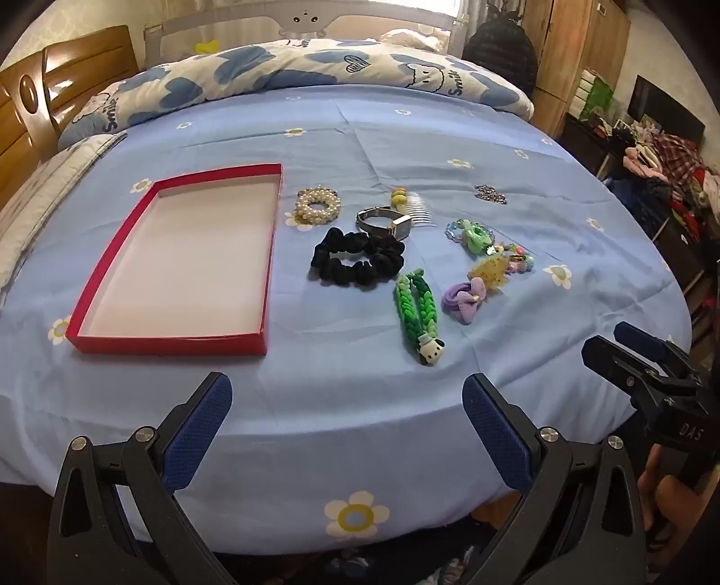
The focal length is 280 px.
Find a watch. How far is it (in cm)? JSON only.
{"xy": [401, 224], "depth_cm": 29.8}
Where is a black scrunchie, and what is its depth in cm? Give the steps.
Location: (383, 250)
Opposite edges: (314, 253), (402, 265)
Size in pixels = √((402 − 314)² + (265 − 253)²) = 89 px
Physical size ≈ 8.5 cm
Distance = focal length × physical size ÷ size in pixels = 280 × 8.5 ÷ 89 = 26.7 cm
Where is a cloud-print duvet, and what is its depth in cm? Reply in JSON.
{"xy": [378, 57], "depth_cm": 73.6}
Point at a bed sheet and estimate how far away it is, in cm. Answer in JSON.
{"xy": [341, 439], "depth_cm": 16.9}
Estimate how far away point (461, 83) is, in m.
0.783
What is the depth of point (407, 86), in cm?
77.1
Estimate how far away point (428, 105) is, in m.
0.723
